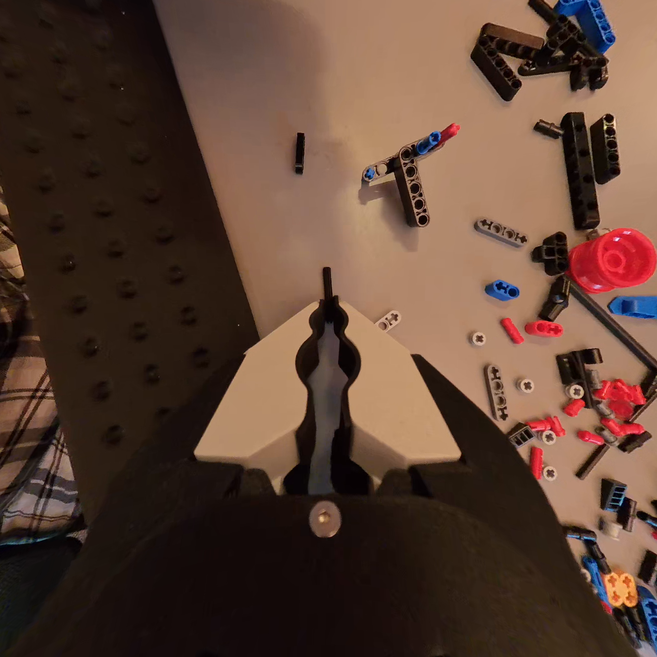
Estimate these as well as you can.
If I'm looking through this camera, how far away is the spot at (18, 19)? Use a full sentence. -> The picture puts the spot at (18, 19) at a depth of 0.145 m.
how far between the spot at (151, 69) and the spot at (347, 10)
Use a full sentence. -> The distance from the spot at (151, 69) to the spot at (347, 10) is 0.125 m.
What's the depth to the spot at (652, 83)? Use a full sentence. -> Judging by eye, the spot at (652, 83) is 0.172 m from the camera.
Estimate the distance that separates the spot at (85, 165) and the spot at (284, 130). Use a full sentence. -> The spot at (85, 165) and the spot at (284, 130) sit about 0.106 m from each other.
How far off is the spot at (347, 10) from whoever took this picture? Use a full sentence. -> The z-distance from the camera to the spot at (347, 10) is 0.172 m.
